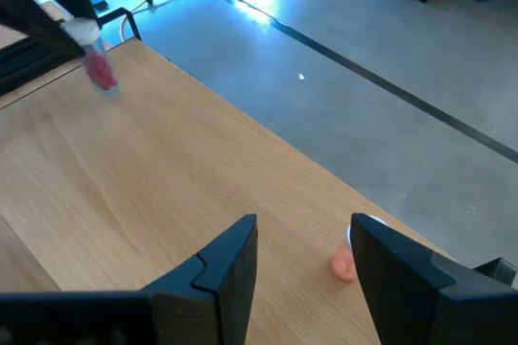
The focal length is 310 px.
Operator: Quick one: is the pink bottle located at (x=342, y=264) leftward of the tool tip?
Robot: no
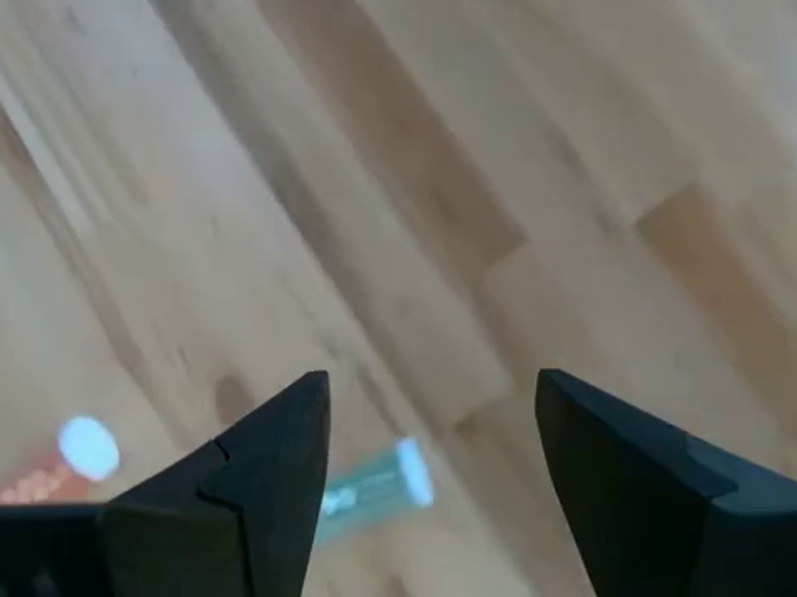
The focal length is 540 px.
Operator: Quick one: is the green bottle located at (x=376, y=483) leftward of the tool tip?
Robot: yes
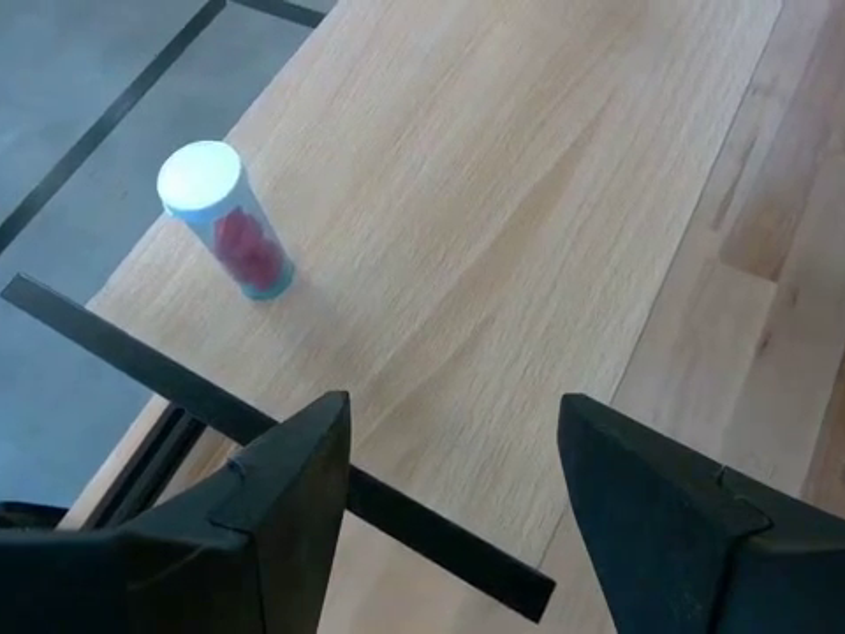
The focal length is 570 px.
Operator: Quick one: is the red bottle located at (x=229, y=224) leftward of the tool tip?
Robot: yes
